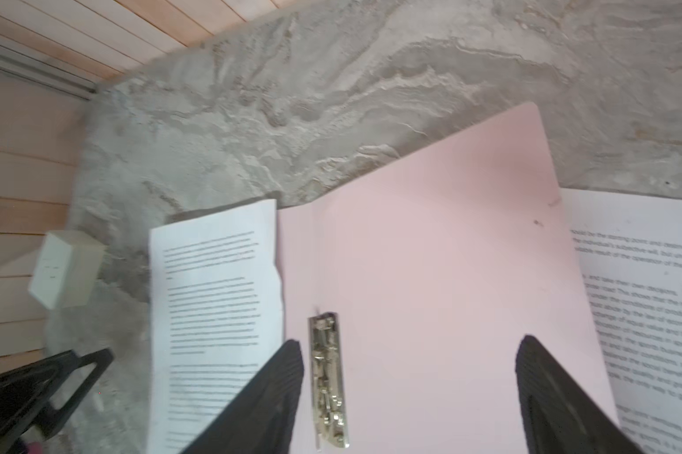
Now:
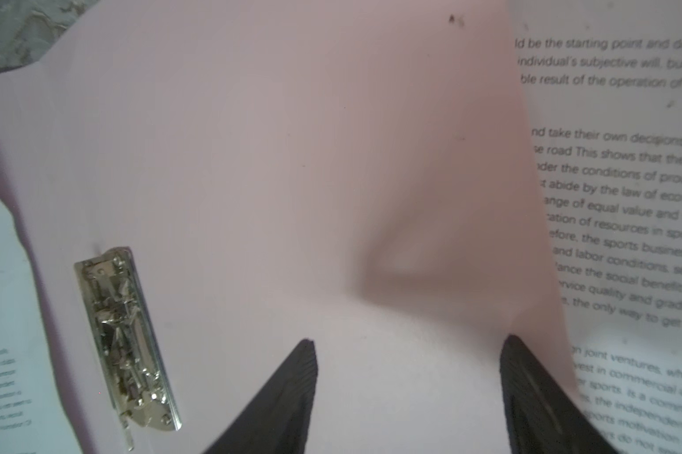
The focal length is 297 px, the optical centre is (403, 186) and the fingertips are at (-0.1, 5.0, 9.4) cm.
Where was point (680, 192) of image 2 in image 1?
[678, 320]
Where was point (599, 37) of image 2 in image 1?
[624, 235]
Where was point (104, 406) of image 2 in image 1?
[307, 416]
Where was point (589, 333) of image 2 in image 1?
[635, 400]
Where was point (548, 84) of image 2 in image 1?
[599, 254]
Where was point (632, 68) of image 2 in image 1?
[643, 253]
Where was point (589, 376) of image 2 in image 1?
[637, 429]
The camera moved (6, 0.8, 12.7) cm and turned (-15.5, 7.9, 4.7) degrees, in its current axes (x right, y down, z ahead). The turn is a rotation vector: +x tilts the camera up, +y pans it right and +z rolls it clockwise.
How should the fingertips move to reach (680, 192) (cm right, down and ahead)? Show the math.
Match in image 1: (678, 320)
Lens distortion: small
Without the rotation = (678, 320) rotated by (15.5, -7.9, -4.7) degrees = (601, 206)
Disparity in x = 601 - 680 = -79 px
Pixels from centre = 601 - 403 = 198 px
Depth = (focal length · move right - pixels from centre · move ahead) / disparity = (297 · 6 - 198 · 12.7) / (-79) = (1782 - 2514.6) / (-79) = -732.6 / (-79) = 9.3 cm
Right of the camera = (x - centre x) · depth / focal length = (680 - 403) · 9.3 / 297 = 8.7 cm
Down from the camera = (y - centre y) · depth / focal length = (192 - 186) · 9.3 / 297 = 0.2 cm
Offset = (right, down, depth) - fingertips = (8.7, 0.2, 9.3) - (-0.1, 5.0, 9.4) = (8.8, -4.8, -0.1) cm
Between the fingers? no
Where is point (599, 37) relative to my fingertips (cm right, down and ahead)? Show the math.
Match in image 1: (624, 235)
Lens distortion: small, but non-square pixels can throw off triangulation
Depth ≈ 9.9 cm
Right of the camera ≈ 6.6 cm
Down from the camera ≈ -4.7 cm
Offset = (right, down, depth) - fingertips = (6.6, -4.7, 9.9) - (-0.1, 5.0, 9.4) = (6.7, -9.7, 0.5) cm
Between the fingers? no
